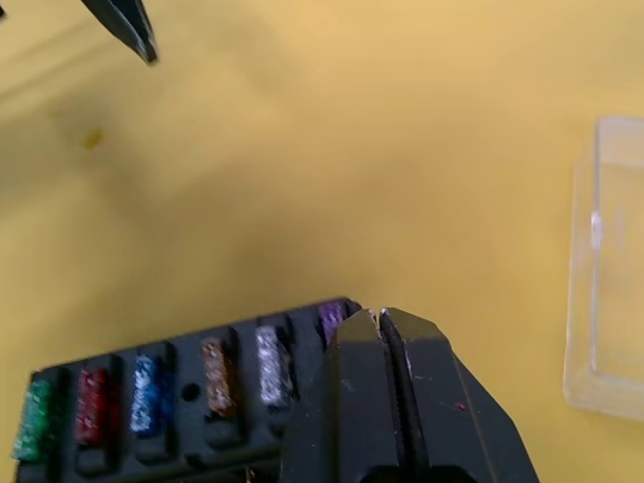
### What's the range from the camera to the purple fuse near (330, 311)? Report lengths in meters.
Roughly 0.125 meters.

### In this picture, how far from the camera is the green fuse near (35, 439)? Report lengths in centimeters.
11.2 centimeters from the camera.

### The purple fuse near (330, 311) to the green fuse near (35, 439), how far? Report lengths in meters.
My estimate is 0.078 meters.

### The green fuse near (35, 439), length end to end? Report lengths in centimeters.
close to 1.9 centimeters

